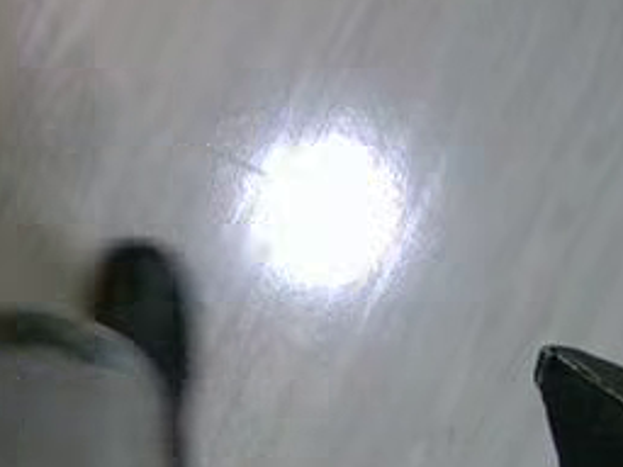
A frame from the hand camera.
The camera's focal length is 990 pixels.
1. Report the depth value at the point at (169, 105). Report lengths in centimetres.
61.8 centimeters
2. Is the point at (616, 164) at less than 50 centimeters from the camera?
Nope
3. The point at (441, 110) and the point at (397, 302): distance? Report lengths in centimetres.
12.4 centimeters
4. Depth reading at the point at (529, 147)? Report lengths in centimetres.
64.5 centimeters
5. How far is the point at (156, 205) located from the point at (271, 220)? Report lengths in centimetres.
7.3 centimeters
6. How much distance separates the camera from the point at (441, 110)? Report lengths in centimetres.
63.8 centimeters
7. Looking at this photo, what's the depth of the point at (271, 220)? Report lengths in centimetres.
62.8 centimeters
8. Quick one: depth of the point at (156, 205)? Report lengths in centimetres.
61.7 centimeters
